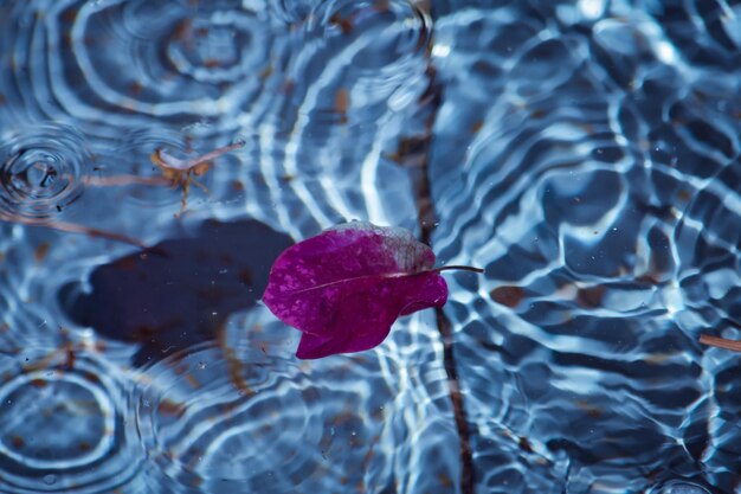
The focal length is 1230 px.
[request] Next: overall length of the magenta leaf floating on water. Reply in plain English.
[reply] Along its longest axis, the magenta leaf floating on water measures 4.6 cm.
[request] Before the grasp: does the magenta leaf floating on water fit within a 5 cm grip aperture? True or false?
[reply] true
[request] At what distance from the camera does the magenta leaf floating on water appear? Reply in plain English.
[reply] From the viewpoint of this photo, the magenta leaf floating on water is 26.3 cm away.
